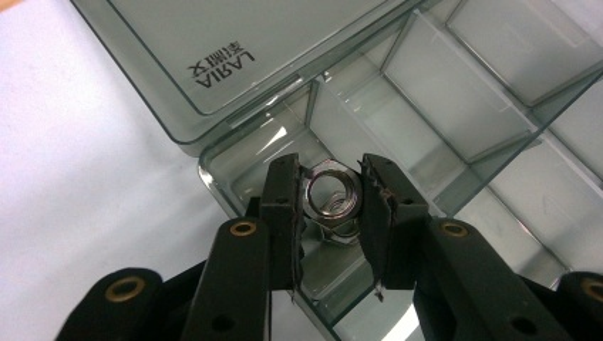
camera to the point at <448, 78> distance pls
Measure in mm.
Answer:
~123 mm
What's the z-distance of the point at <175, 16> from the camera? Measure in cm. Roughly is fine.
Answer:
~14 cm
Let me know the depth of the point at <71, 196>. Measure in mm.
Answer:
~129 mm
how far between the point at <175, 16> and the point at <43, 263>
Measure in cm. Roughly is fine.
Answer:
~12 cm
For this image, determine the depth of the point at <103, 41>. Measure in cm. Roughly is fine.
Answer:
~14 cm
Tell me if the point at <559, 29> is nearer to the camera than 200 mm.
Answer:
yes
